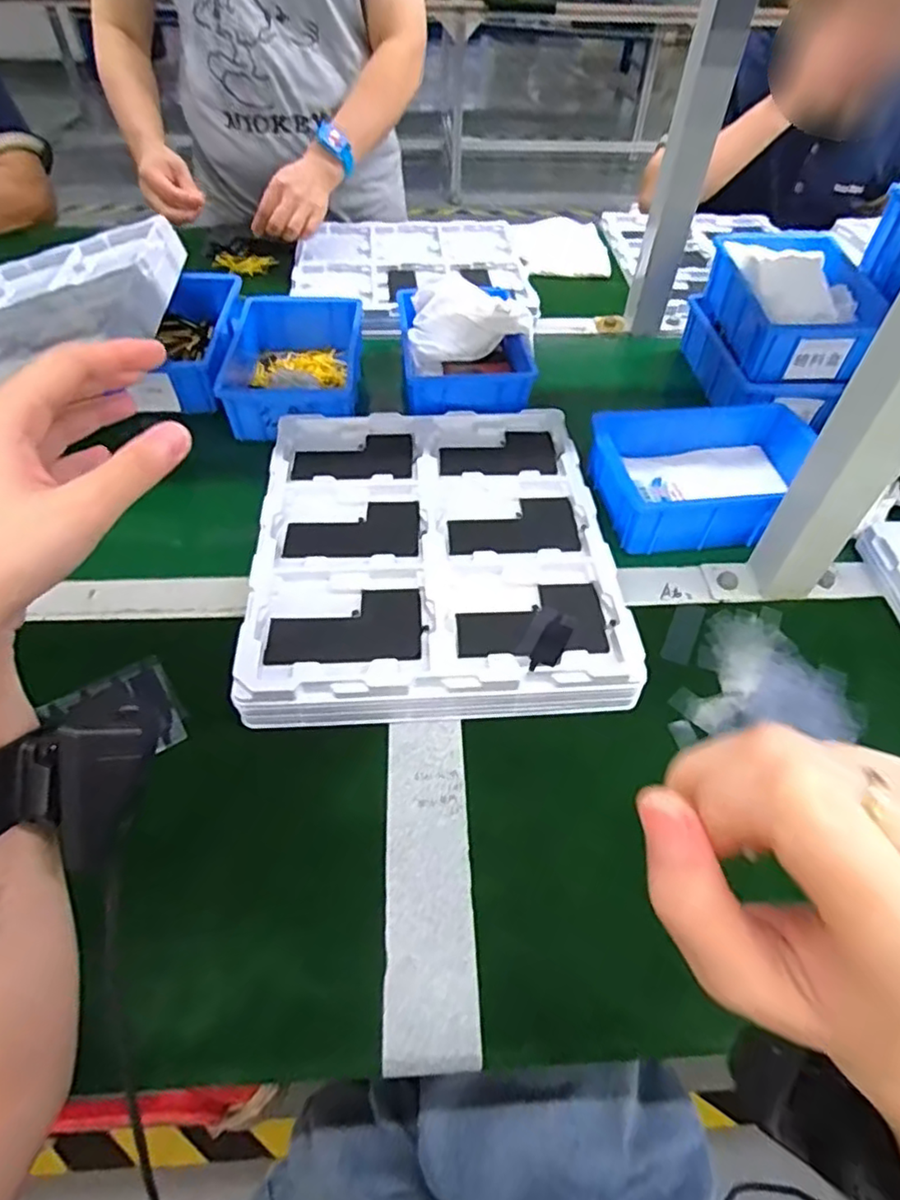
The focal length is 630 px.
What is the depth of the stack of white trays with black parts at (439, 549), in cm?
52.5
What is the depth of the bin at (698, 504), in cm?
56.9
